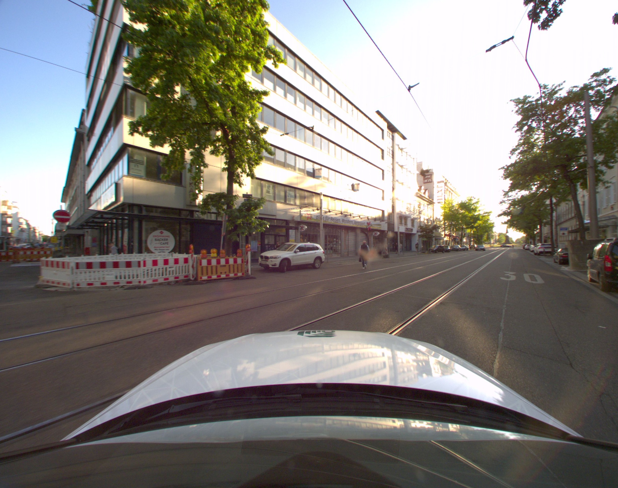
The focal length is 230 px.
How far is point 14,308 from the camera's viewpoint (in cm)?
609

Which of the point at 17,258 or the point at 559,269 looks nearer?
the point at 559,269

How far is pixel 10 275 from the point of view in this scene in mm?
13525

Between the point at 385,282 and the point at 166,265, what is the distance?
352 inches

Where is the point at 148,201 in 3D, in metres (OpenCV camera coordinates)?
(-9.05, -2.21, 12.71)

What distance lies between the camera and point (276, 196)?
2010 cm

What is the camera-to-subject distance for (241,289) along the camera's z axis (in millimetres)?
8558

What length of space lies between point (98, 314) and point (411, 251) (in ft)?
160

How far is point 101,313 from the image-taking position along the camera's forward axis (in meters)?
5.51

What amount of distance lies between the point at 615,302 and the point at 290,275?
11.6m

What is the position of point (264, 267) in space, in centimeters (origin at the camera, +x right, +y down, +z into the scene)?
(-286, 143, 1355)

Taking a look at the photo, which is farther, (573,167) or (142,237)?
(573,167)

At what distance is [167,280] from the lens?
9305 mm

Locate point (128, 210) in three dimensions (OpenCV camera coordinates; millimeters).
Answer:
(-10116, -1727, 12639)

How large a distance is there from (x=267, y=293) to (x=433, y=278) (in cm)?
775

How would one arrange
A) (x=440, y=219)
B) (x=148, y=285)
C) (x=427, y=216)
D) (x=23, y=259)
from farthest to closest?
(x=440, y=219) → (x=427, y=216) → (x=23, y=259) → (x=148, y=285)

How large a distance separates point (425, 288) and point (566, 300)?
11.9ft

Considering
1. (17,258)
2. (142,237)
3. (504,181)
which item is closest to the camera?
(142,237)

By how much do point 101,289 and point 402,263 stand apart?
62.2 feet

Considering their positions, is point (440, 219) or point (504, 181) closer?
point (504, 181)

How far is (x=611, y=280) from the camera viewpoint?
760 centimetres

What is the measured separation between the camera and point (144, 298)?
7299 millimetres

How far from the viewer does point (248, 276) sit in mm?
11712
